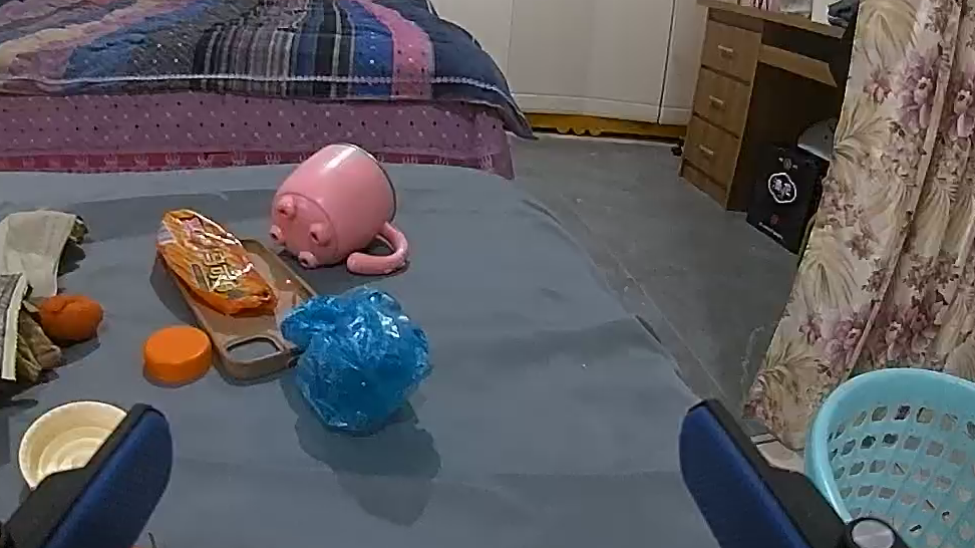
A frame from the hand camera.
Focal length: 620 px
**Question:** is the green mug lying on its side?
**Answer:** It's on its side, but it's pink.

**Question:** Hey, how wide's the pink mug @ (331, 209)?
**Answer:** Around 9.2 cm, I'd say.

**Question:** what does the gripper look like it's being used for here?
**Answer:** It looks like it's about to pick up and tidy the items scattered on the grey surface, possibly into the basket.

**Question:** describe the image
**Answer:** A gripper's two blue-tipped fingers reach over a grey cloth-covered surface scattered with small household items, in a bedroom with a bed, a wooden desk and a floral curtain.

